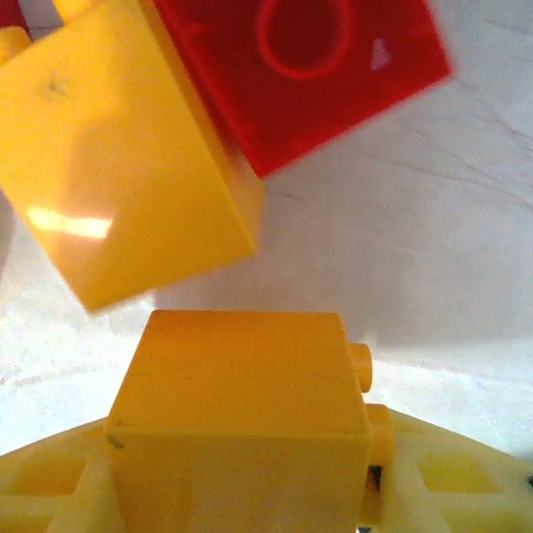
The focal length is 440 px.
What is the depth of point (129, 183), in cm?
6.2
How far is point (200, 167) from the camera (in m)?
0.061
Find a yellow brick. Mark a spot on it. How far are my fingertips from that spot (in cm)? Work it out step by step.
Where the fingertips would meet: pixel (249, 432), depth ≈ 9.3 cm
Yellow brick: pixel (88, 124), depth ≈ 5.9 cm
Forward = object depth - fingertip depth = 5.9 - 9.3 = -3.4 cm
Right of the fingertips ≈ -2.2 cm
Down from the fingertips ≈ -5.4 cm
Total distance = √(forward² + right² + down²) = √((-3.4)² + (-2.2)² + (-5.4)²) = 6.7 cm
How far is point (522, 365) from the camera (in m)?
0.109
